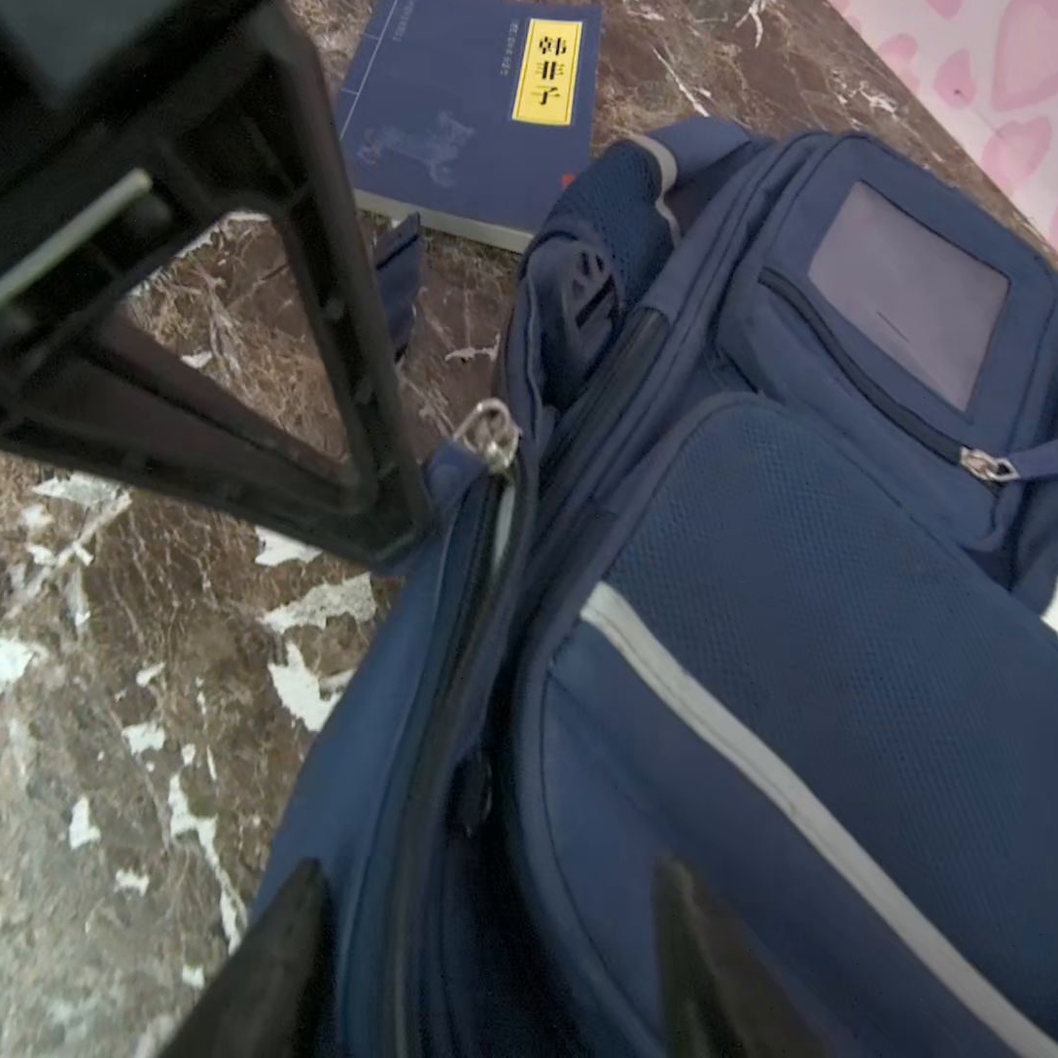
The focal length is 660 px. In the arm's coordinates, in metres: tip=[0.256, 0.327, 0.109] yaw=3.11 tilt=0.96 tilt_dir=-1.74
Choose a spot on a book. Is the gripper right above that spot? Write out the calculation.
Book: at (465, 107)
Going straight down, the gripper lands at: (408, 846)
Error right in the picture ≈ 0.014 m
Error up in the picture ≈ 0.314 m
Picture right, in the arm's axes = (cos(yaw), sin(yaw)) = (cos(3.11), sin(3.11)) = (-1.000, 0.032)
Picture up, in the arm's axes = (-sin(yaw), cos(yaw)) = (-0.032, -1.000)
Move = error right × picture right + error up × picture up = 0.014 × (-1.000, 0.032) + 0.314 × (-0.032, -1.000) = (-0.024, -0.314) m
Goal = tip + move = (0.256, 0.327) + (-0.024, -0.314) = (0.232, 0.013) m
Length of the move = √((-0.024)² + (-0.314)²) = 0.315 m
Lined up (within 0.02 m)? 0.315 ≥ 0.02, so no
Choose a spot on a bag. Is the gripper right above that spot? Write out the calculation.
Bag: at (886, 711)
Going straight down, the gripper lands at: (408, 846)
Error right in the picture ≈ 0.106 m
Error up in the picture ≈ 0.026 m
Picture right, in the arm's axes = (cos(yaw), sin(yaw)) = (cos(3.11), sin(3.11)) = (-1.000, 0.032)
Picture up, in the arm's axes = (-sin(yaw), cos(yaw)) = (-0.032, -1.000)
Move = error right × picture right + error up × picture up = 0.106 × (-1.000, 0.032) + 0.026 × (-0.032, -1.000) = (-0.107, -0.023) m
Goal = tip + move = (0.256, 0.327) + (-0.107, -0.023) = (0.149, 0.304) m
Length of the move = √((-0.107)² + (-0.023)²) = 0.109 m
Lined up (within 0.02 m)? 0.109 ≥ 0.02, so no
